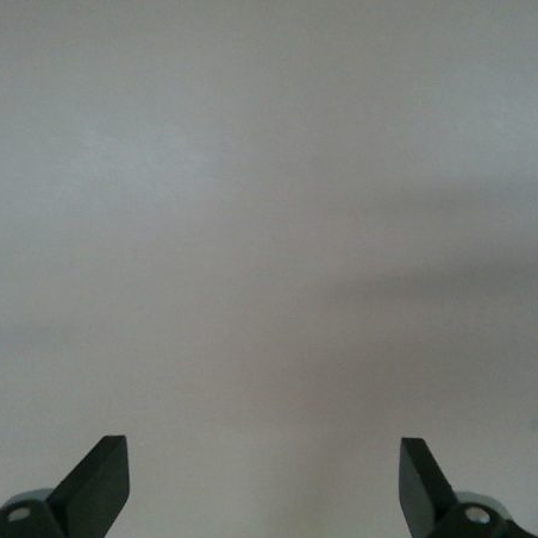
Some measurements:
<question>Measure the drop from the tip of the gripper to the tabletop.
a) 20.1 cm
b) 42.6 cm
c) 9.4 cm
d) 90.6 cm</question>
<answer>b)</answer>
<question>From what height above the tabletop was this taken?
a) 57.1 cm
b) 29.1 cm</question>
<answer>a)</answer>
